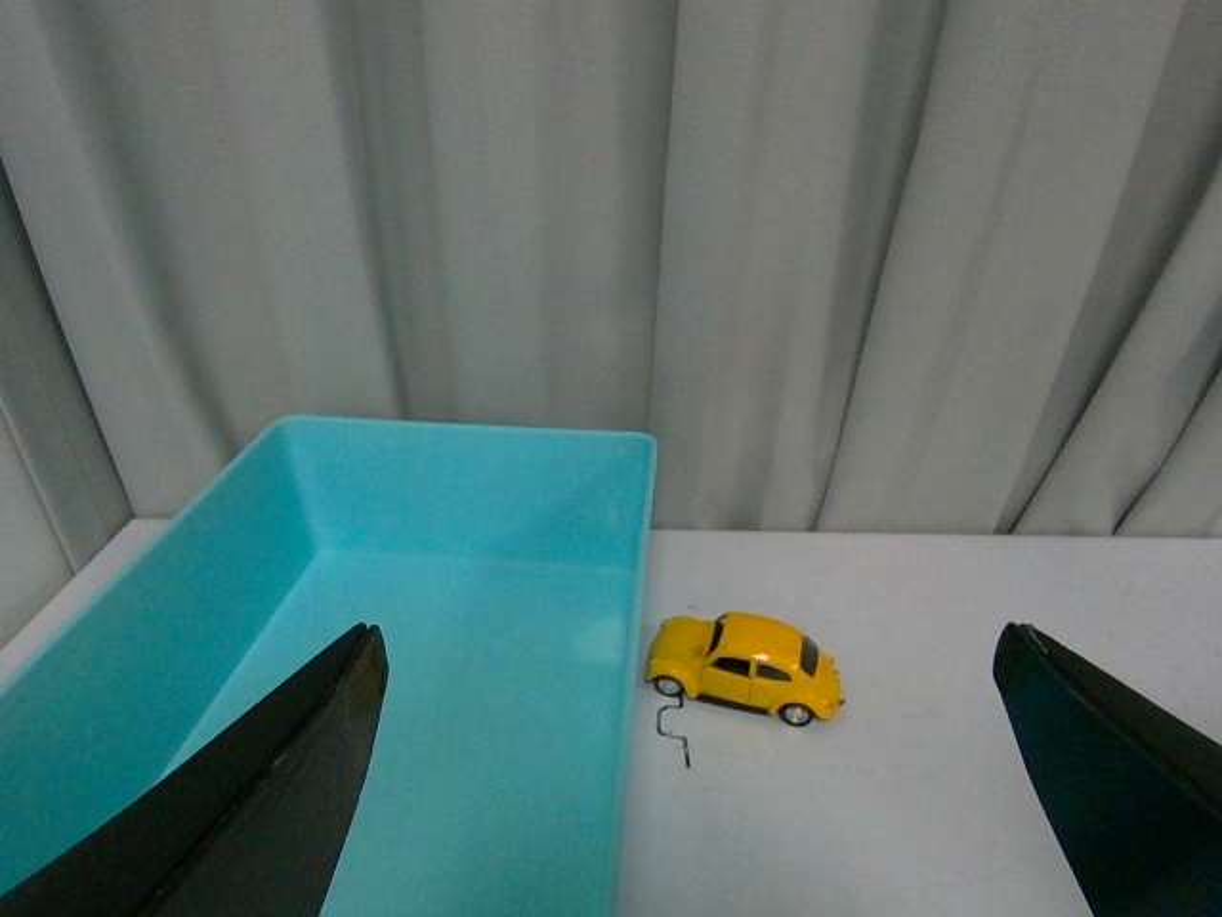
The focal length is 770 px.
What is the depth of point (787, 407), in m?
0.499
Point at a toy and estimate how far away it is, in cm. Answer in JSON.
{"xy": [749, 660], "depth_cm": 39.4}
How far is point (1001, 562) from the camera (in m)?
0.530
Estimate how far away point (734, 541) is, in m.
0.542
